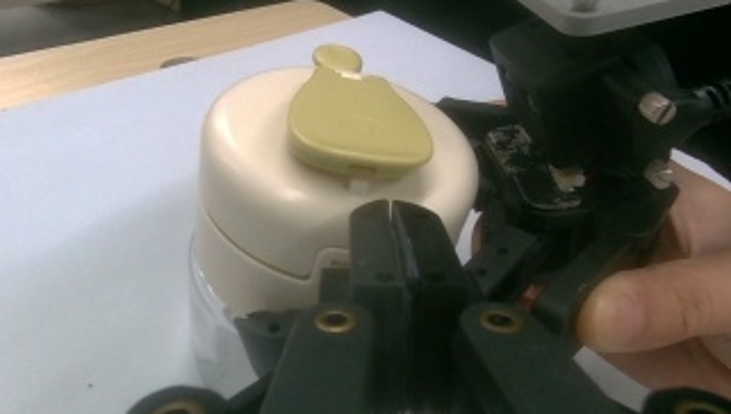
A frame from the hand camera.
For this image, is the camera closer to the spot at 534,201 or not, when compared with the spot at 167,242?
yes
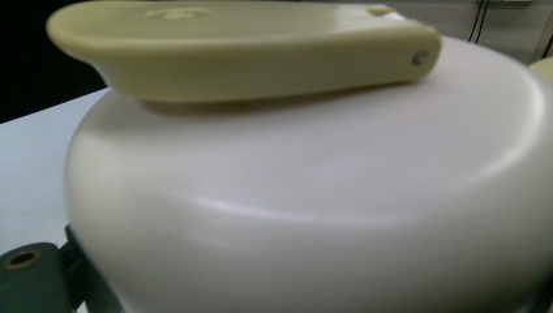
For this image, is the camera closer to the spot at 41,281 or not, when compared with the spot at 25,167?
yes
